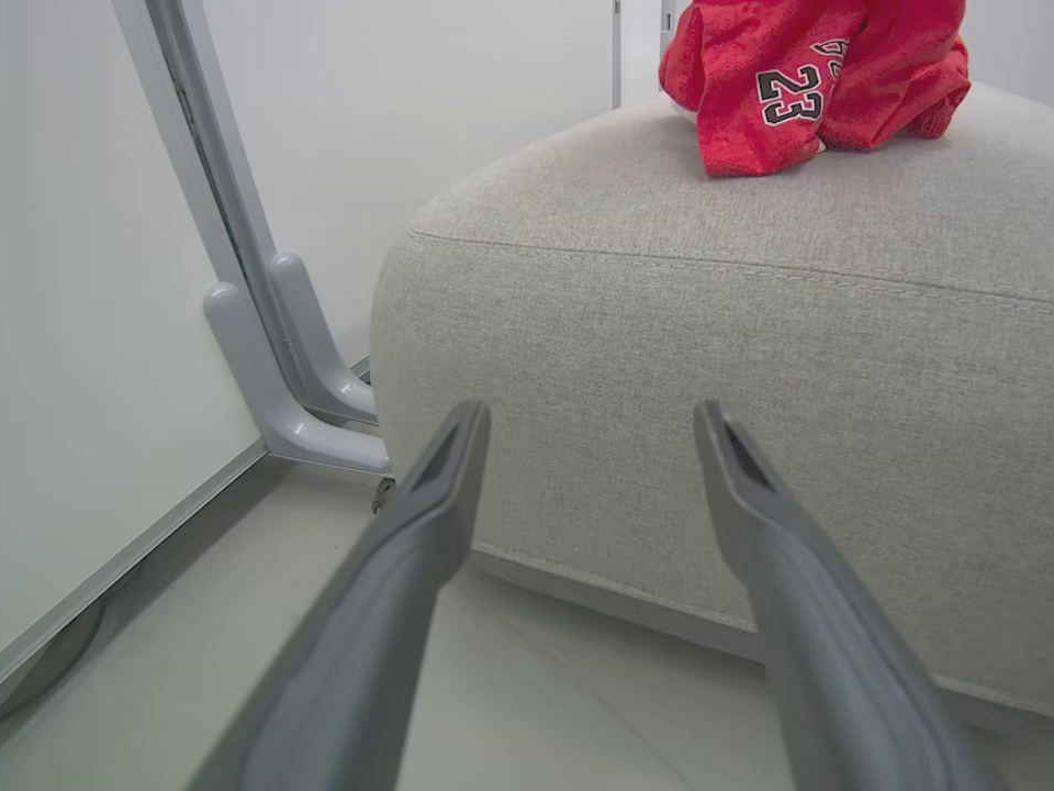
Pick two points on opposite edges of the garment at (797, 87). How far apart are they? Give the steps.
Actual span ≈ 17.3 cm
Edges: (662, 87), (968, 87)
Span in the image = 968 - 662 = 306 px
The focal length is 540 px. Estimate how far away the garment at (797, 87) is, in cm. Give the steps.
Depth = focal length × actual span / span in the image = 540 × 17.3 / 306 = 30.5 cm
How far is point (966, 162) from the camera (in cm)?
28.4
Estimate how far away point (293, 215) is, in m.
0.554
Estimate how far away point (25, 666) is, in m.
0.407
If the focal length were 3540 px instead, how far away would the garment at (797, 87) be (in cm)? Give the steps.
Depth = focal length × actual span / span in the image = 3540 × 17.3 / 306 = 200.1 cm
